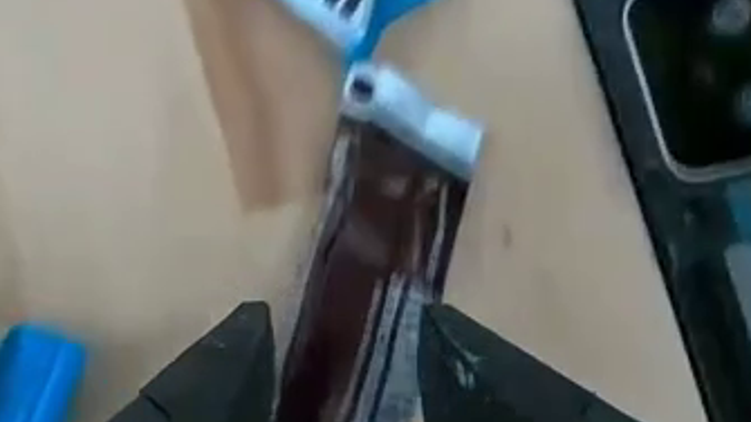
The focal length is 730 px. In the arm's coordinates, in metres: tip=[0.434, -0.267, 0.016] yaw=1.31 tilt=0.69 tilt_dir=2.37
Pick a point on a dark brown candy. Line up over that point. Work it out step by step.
Dark brown candy: at (373, 279)
Spot straight below the gripper: (319, 346)
Error right in the picture ≈ 0.011 m
Error up in the picture ≈ 0.012 m
Picture right, in the arm's axes = (cos(yaw), sin(yaw)) = (cos(1.31), sin(1.31)) = (0.258, 0.966)
Picture up, in the arm's axes = (-sin(yaw), cos(yaw)) = (-0.966, 0.258)
Move = error right × picture right + error up × picture up = 0.011 × (0.258, 0.966) + 0.012 × (-0.966, 0.258) = (-0.009, 0.014) m
New position = tip + move = (0.434, -0.267) + (-0.009, 0.014) = (0.425, -0.253) m
Length of the move = √((-0.009)² + 0.014²) = 0.017 m
Lined up already (within 0.02 m)? 0.017 < 0.02, so yes
